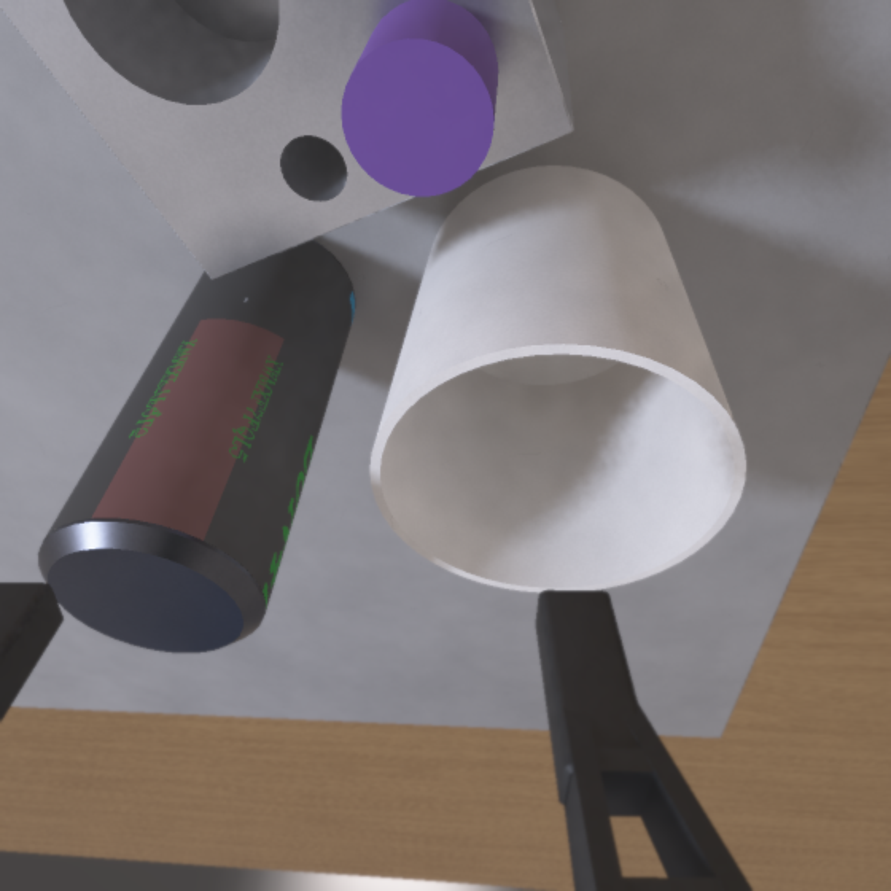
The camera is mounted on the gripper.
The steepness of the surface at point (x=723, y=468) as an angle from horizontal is 87 deg.
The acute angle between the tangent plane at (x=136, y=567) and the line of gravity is 90 deg.
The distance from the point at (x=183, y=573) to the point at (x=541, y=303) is 9.9 centimeters.
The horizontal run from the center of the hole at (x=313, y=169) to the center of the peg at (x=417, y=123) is 3.3 centimeters.
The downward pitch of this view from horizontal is 44 deg.
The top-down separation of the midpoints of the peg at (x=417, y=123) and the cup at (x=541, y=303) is 9.5 centimeters.
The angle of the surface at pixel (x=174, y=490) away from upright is 0 deg.
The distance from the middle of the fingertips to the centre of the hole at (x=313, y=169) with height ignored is 2.2 centimeters.
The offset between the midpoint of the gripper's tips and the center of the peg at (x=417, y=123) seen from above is 3.4 centimeters.
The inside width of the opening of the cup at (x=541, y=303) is 8.8 centimeters.
